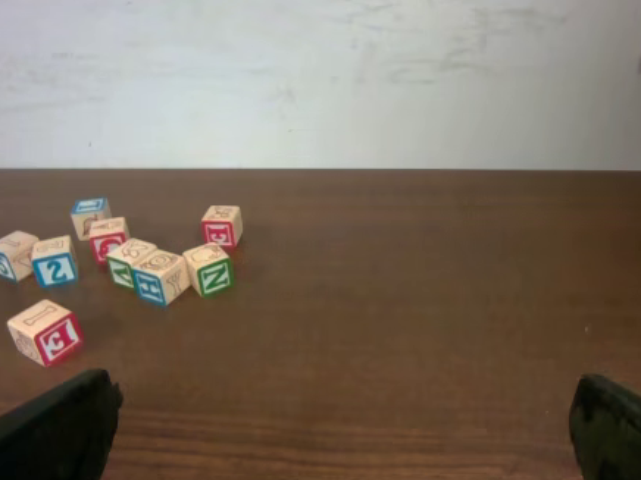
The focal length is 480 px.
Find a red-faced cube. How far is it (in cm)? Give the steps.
Location: (43, 326)
Opposite edges: (31, 306), (61, 358)
Span in pixels = √((61 − 31)² + (358 − 306)²) = 60 px
Actual span ≈ 4.3 cm
Distance = focal length × actual span / span in pixels = 480 × 4.3 / 60 = 34.4 cm
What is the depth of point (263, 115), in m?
0.60
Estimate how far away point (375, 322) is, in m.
0.37
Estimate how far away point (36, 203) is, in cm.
55.3
